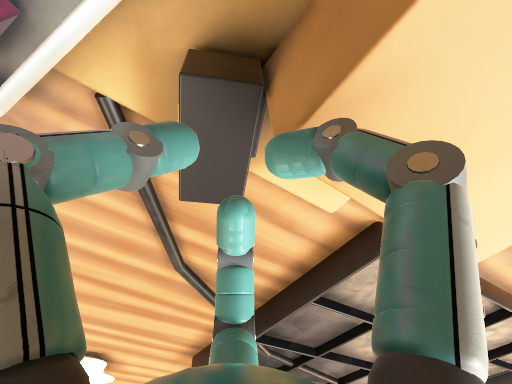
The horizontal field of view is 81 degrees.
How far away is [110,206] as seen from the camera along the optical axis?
325mm

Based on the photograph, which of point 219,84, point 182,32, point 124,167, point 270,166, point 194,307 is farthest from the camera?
point 194,307

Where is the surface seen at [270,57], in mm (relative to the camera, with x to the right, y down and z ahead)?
(10, -97, 217)

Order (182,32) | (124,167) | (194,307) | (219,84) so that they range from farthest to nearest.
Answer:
(194,307), (182,32), (219,84), (124,167)

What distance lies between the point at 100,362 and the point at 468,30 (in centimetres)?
69.8

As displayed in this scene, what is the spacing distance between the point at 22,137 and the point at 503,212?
0.757 ft

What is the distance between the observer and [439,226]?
62 millimetres

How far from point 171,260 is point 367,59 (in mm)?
328

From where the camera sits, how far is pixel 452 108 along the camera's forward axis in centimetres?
13.2

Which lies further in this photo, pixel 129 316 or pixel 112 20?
pixel 129 316

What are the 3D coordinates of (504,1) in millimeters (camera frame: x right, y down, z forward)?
(87, -67, 105)

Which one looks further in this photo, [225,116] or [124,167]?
[225,116]

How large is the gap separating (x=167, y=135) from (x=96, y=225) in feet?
0.95

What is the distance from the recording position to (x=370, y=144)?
0.09 meters

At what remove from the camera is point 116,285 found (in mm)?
426

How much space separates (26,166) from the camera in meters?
0.07

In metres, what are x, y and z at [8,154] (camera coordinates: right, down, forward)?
(-0.052, -0.008, 0.064)

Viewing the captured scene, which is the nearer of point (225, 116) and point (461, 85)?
point (461, 85)

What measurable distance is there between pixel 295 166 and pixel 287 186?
0.638 ft

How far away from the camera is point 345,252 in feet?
1.24

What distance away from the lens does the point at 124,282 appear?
0.42m

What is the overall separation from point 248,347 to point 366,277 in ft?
1.19

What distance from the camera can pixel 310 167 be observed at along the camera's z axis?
107 millimetres
